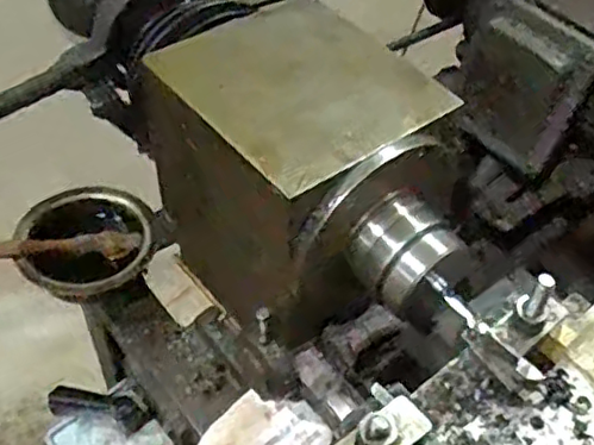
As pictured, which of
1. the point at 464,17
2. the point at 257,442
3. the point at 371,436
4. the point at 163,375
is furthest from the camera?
the point at 464,17

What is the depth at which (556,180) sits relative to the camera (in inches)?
29.61

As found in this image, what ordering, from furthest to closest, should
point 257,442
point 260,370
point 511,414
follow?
point 257,442, point 260,370, point 511,414

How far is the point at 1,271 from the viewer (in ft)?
4.940

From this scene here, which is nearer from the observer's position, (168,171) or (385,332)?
(385,332)

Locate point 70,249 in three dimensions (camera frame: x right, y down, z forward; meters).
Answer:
(-0.220, 0.026, 0.715)

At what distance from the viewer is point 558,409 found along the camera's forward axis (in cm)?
44.7

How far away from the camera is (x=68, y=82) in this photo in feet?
2.072

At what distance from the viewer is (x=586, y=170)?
0.751 metres

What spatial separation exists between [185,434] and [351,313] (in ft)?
0.686

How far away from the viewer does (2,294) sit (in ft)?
5.016

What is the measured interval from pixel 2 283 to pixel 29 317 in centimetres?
9.1

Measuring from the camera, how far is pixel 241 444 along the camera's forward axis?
63.1cm

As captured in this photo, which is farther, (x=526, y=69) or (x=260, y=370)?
(x=526, y=69)

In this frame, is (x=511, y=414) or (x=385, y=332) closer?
(x=511, y=414)

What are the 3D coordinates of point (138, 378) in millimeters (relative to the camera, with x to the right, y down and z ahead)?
(-151, 150, 698)

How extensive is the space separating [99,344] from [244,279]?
16.1 centimetres

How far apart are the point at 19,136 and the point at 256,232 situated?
757mm

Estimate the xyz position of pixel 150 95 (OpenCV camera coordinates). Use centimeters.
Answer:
(-12.5, -10.8, 62.5)

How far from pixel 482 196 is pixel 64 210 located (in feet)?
1.431

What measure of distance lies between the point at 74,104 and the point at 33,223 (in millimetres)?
582

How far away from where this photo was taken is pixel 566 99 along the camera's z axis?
0.637 metres

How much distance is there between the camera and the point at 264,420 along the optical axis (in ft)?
2.051
